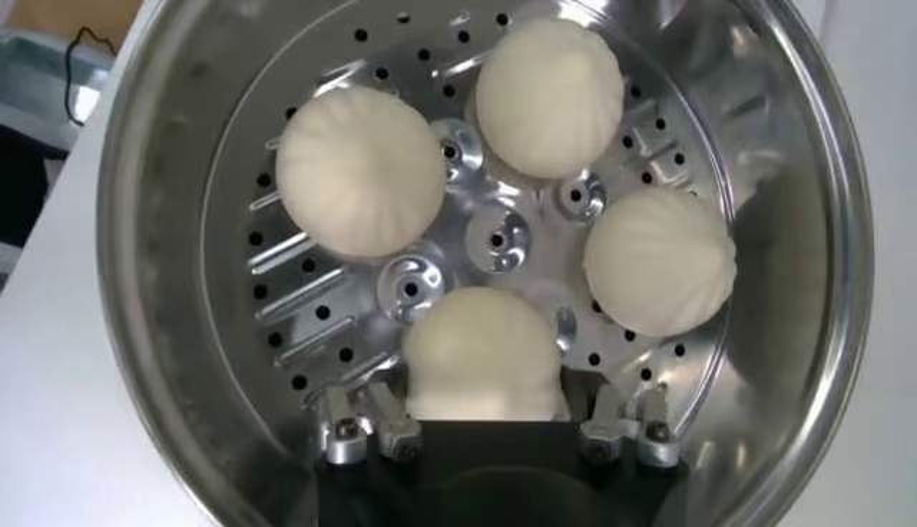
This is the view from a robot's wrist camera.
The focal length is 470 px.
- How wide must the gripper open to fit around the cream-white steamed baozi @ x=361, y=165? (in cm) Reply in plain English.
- 7.2cm
